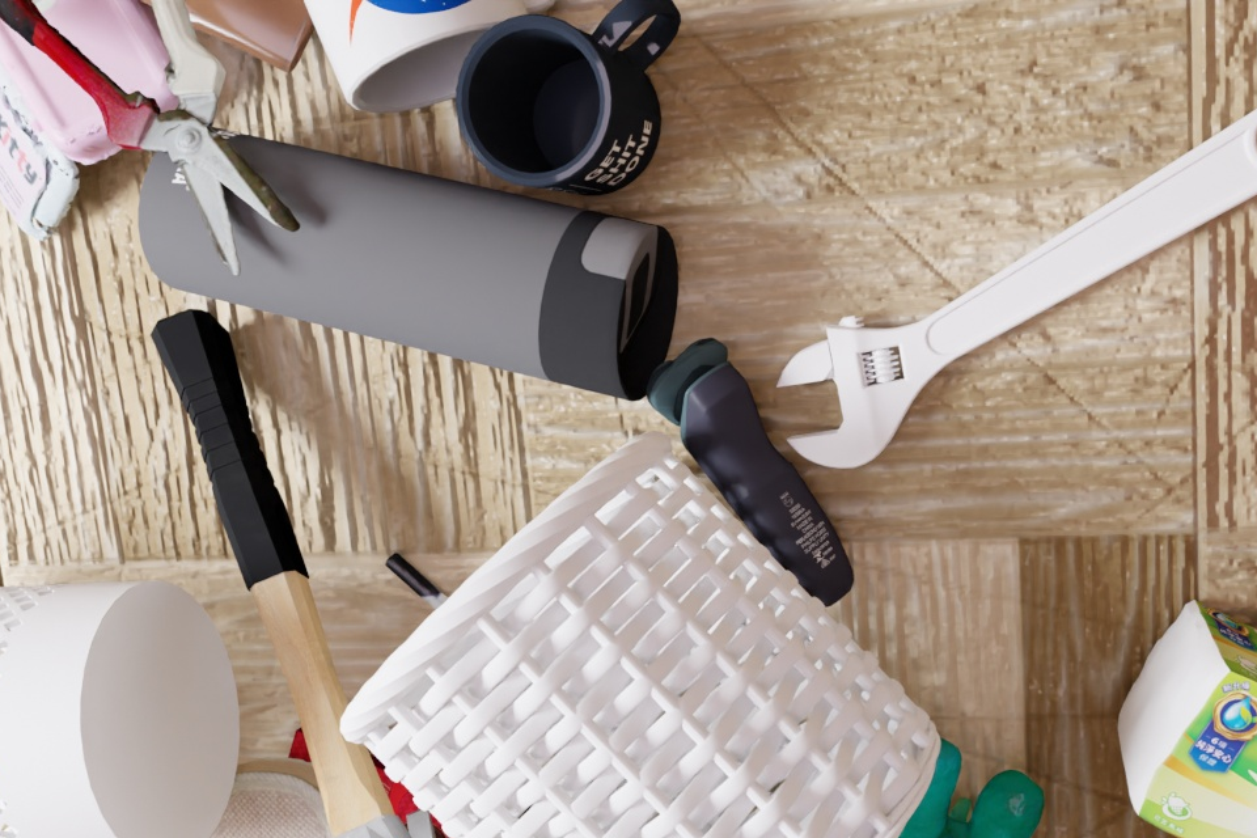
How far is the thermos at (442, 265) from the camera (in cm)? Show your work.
Edges: (140, 190), (674, 319)
Real span across the view ≈ 26.3 cm
Span in the image = sqrt((674 - 140)^2 + (319 - 190)^2) = 549 px
Focal length ≈ 1200 px
Depth = focal length * real span / span in the image = 1200 * 26.3 / 549 = 57.5 cm
